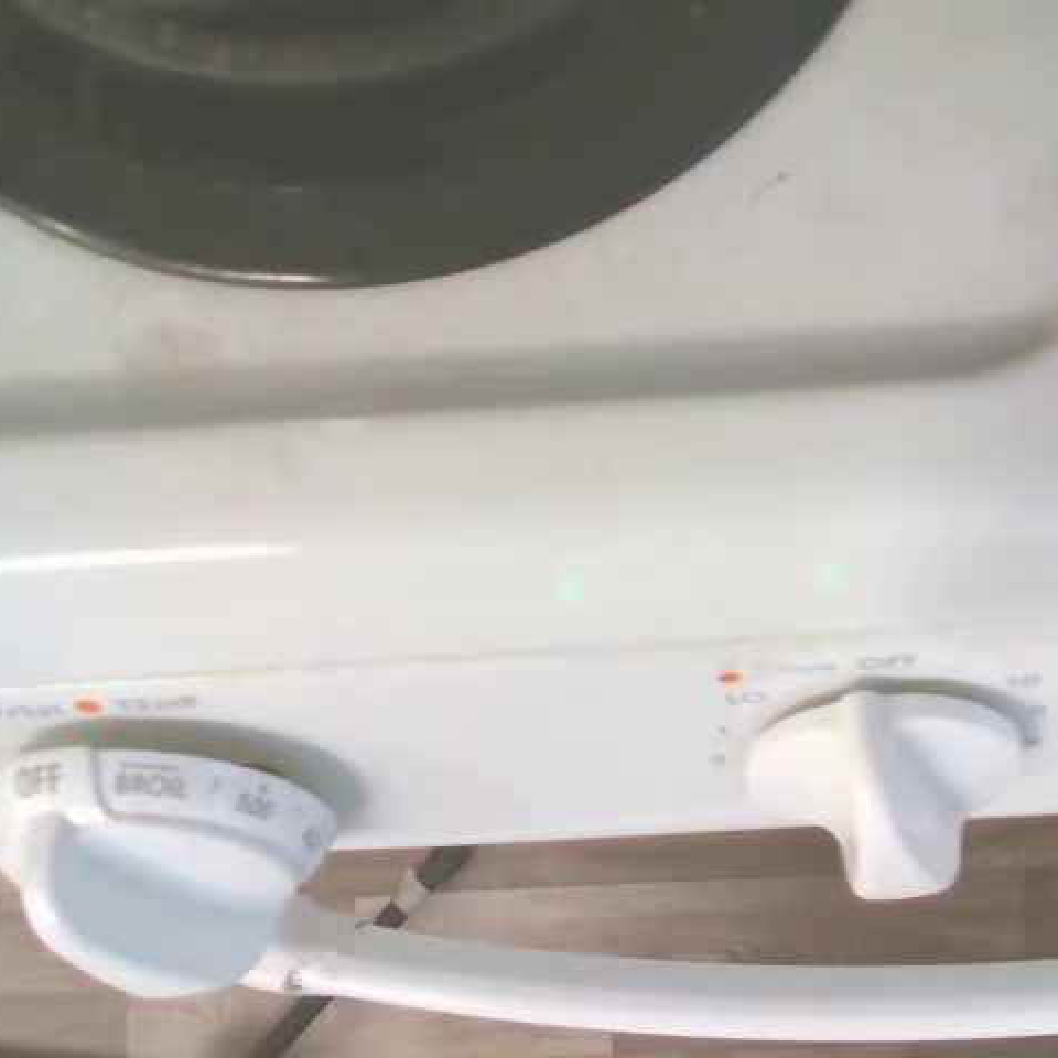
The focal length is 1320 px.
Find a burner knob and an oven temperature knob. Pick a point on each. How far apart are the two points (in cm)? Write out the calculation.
Burner knob: at (889, 774), depth ~ 21.8 cm
Oven temperature knob: at (150, 858), depth ~ 22.3 cm
Difference across the image ~ 12.4 cm
Depth difference = 22.3 - 21.8 = 0.5 cm
Total distance = sqrt(difference across the image**2 + depth difference**2) = sqrt(12.4**2 + 0.5**2) = 12.4 cm
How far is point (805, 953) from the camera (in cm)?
111.6
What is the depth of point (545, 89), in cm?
20.0
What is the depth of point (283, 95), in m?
0.196
